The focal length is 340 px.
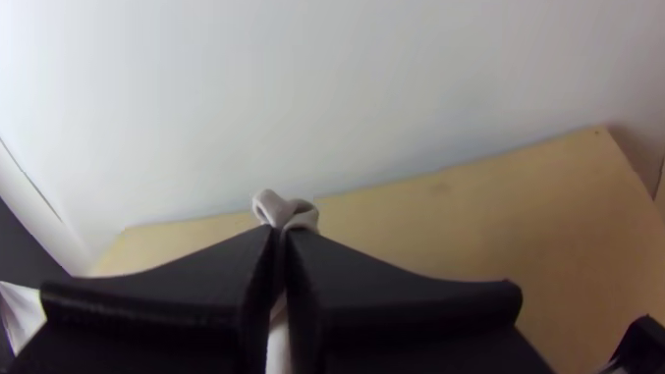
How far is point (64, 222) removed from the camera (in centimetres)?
100.6

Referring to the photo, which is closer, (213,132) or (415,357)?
(415,357)

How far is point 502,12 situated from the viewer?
394 mm

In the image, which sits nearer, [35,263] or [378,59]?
[378,59]

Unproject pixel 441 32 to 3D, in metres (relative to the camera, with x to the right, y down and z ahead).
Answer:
(0.164, -0.214, 0.432)

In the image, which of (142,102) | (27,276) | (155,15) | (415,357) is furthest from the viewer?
(27,276)

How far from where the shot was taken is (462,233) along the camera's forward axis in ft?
1.42

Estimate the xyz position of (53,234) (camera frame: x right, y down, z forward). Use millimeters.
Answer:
(-1219, 261, 1120)

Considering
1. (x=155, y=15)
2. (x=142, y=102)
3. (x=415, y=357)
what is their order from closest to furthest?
(x=415, y=357), (x=155, y=15), (x=142, y=102)

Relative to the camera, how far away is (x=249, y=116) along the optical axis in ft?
1.87

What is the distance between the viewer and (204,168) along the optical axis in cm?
66.9

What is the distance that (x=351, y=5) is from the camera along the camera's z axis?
425 mm

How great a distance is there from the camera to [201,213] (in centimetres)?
76.8

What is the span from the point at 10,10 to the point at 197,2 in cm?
58.5

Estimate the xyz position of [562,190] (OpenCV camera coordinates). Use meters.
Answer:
(0.323, 0.017, 0.392)

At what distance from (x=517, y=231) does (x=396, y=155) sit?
0.846 feet

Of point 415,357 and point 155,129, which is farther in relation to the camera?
point 155,129

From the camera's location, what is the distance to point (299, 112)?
552 mm

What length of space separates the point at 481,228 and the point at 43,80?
3.196ft

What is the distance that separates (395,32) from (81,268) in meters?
1.64

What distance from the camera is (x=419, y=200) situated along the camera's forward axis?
51.4cm

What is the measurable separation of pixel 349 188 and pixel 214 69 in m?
0.33

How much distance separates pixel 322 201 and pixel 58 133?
742mm
